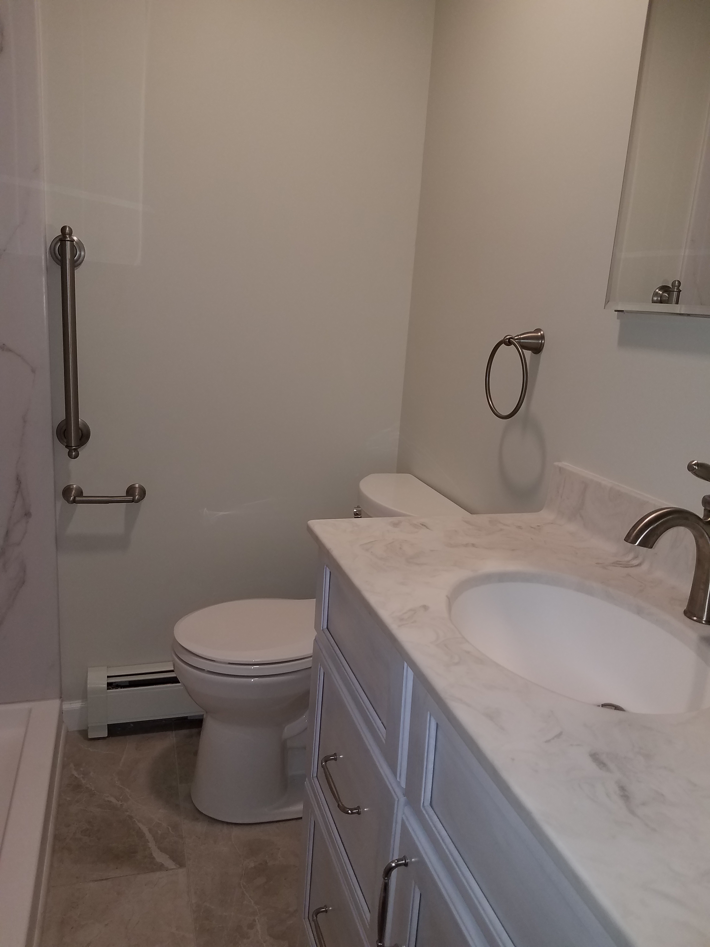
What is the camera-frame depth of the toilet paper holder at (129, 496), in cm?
190.2
